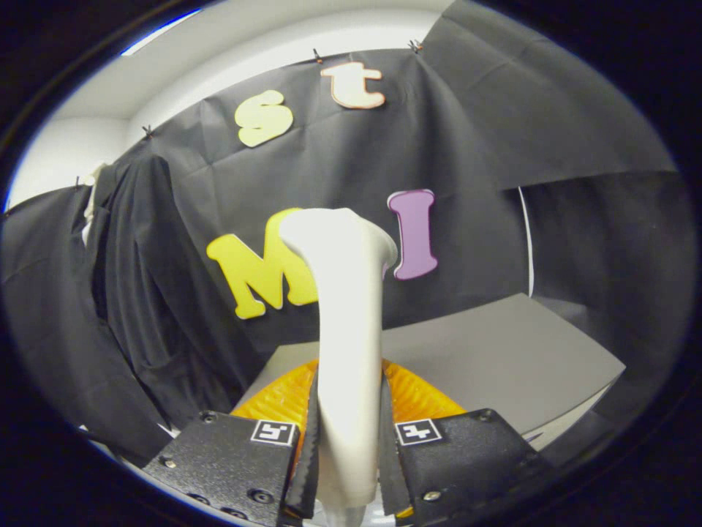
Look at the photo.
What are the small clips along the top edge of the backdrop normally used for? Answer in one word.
Fastening

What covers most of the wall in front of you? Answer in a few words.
Black fabric curtains

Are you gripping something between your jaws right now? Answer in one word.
Yes

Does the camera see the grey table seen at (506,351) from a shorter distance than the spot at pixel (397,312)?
yep

